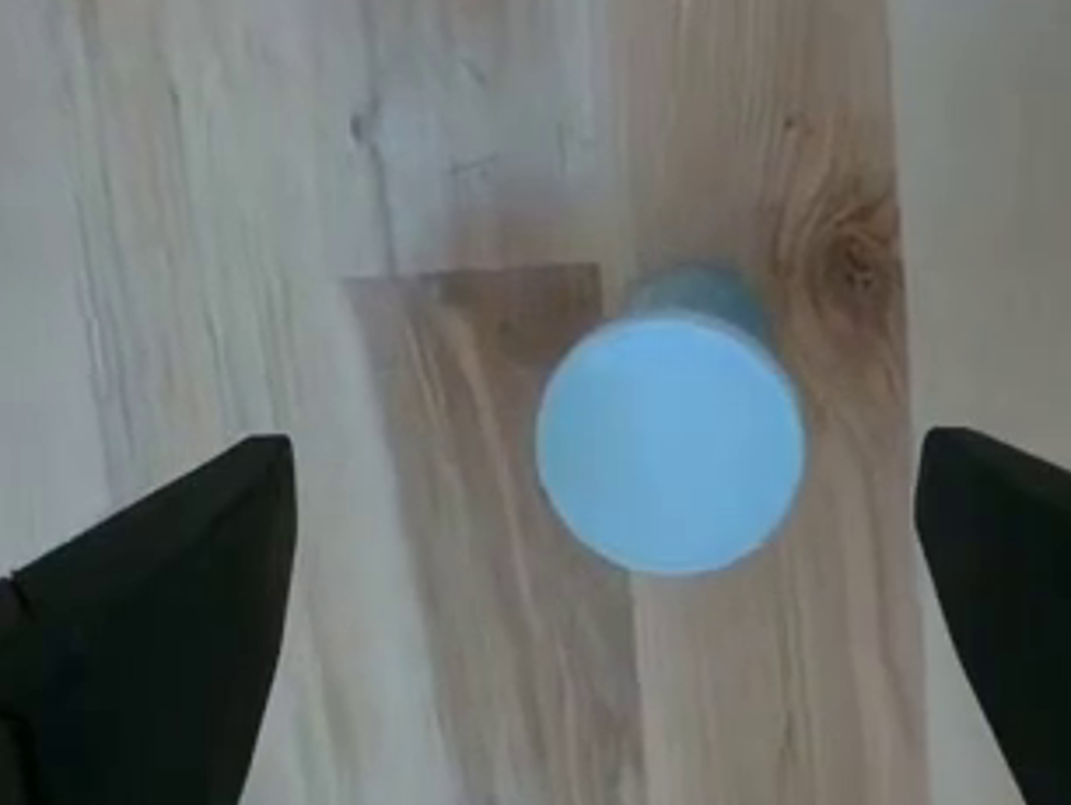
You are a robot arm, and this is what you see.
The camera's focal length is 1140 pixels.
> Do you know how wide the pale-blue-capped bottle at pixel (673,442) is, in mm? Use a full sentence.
The width of the pale-blue-capped bottle at pixel (673,442) is 26 millimeters.
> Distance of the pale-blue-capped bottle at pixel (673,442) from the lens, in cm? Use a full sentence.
The pale-blue-capped bottle at pixel (673,442) sits 11 centimeters from the camera.
